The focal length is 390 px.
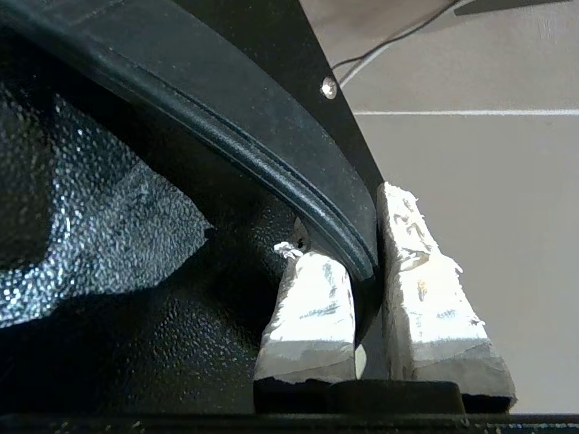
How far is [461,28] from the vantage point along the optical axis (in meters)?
0.349

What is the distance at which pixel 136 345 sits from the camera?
118 mm

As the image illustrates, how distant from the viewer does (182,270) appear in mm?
125

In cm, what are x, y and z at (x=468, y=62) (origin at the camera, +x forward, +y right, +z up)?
(40.5, 19.4, 16.9)

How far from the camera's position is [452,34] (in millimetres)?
360

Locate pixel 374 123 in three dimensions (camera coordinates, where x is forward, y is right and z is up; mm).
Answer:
(620, 137, 152)

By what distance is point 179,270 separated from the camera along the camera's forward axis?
0.409 feet

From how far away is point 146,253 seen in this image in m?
0.119

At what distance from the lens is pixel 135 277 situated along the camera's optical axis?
11.9cm

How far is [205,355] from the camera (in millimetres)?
129

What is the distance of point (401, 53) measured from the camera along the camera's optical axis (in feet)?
1.352

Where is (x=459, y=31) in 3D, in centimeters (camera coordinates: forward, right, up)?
(35.5, 16.2, 17.8)
